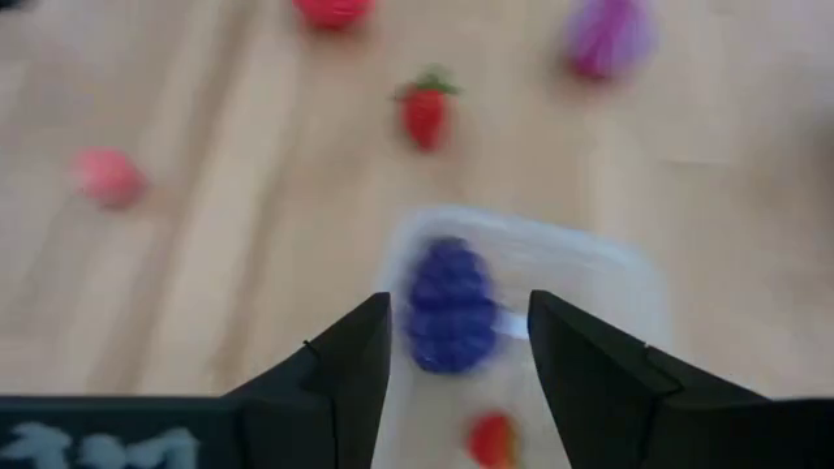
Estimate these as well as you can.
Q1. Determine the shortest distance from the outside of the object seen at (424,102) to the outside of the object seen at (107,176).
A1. 6 inches

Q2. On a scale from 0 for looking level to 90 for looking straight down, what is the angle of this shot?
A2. 69 degrees

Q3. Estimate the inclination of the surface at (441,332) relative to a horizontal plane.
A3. 13 degrees

